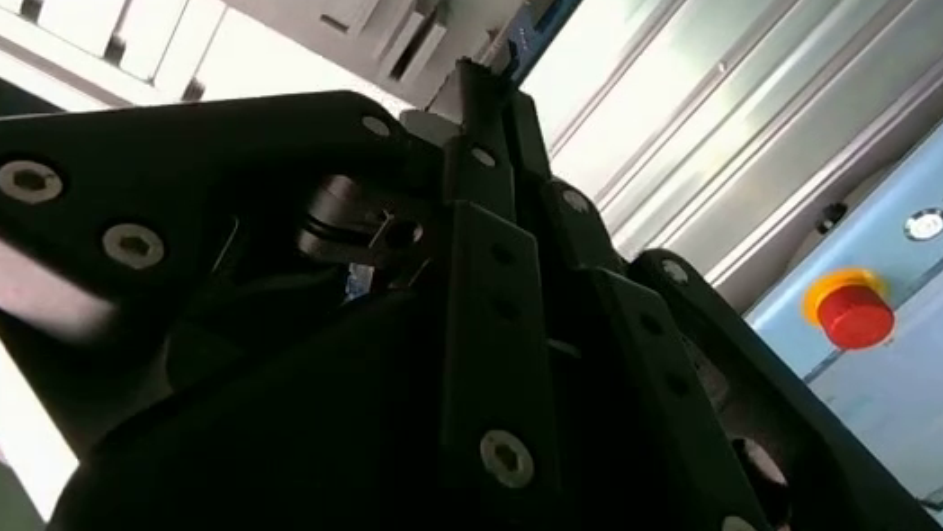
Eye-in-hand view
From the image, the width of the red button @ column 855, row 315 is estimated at 3 cm.
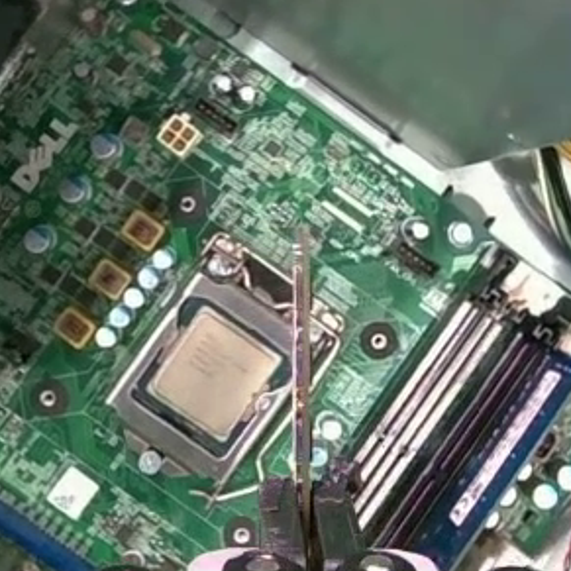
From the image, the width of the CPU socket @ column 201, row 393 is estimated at 5 cm.
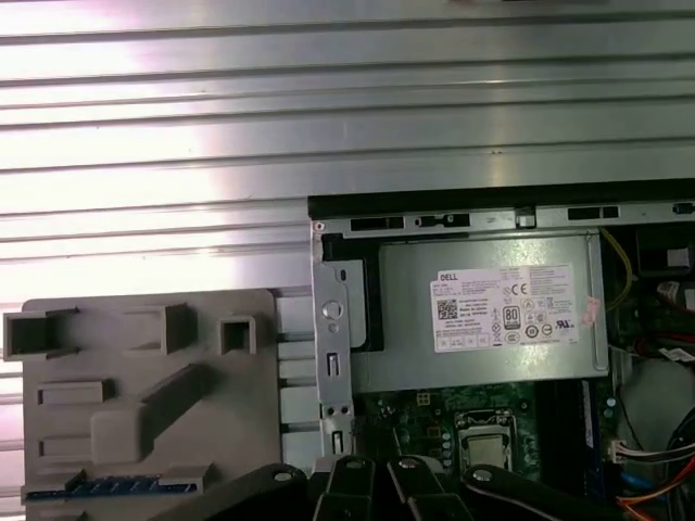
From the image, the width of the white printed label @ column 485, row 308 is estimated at 4 cm.
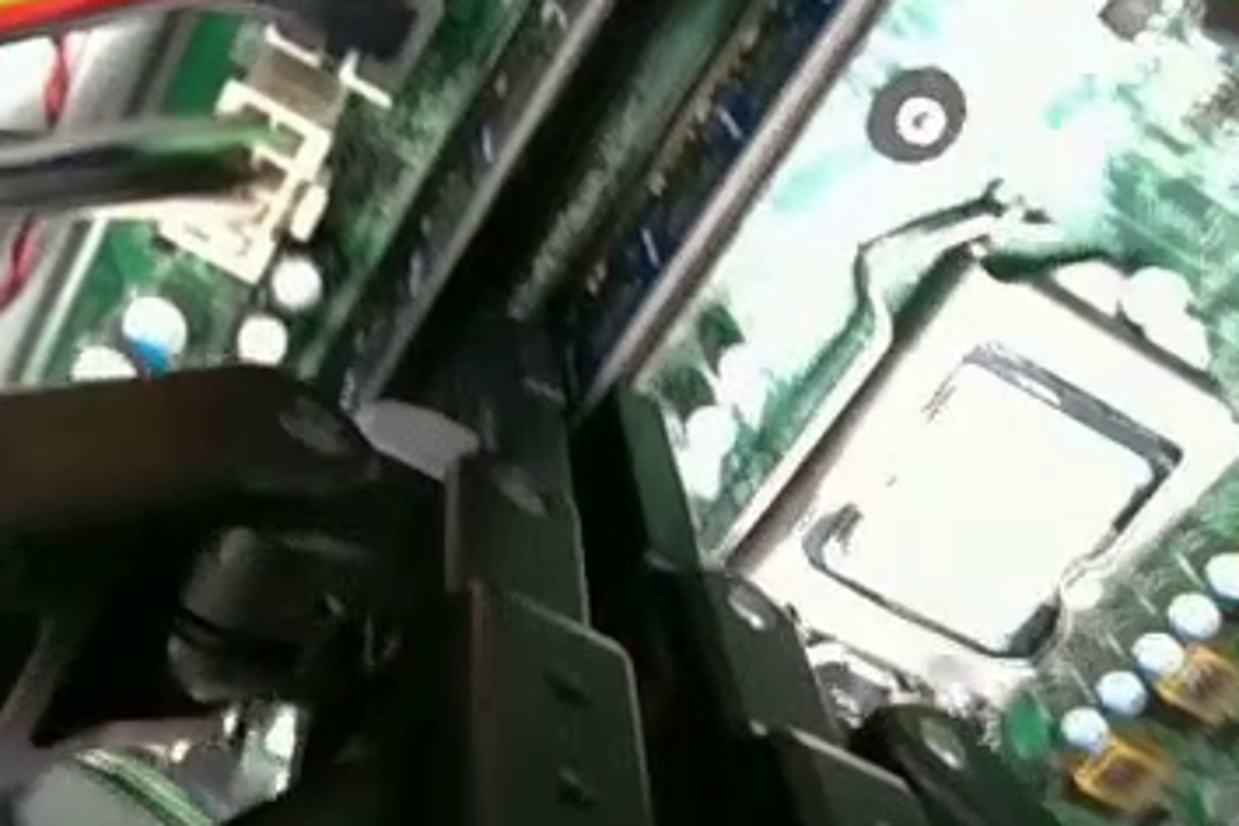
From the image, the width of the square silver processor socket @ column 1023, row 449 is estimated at 5 cm.
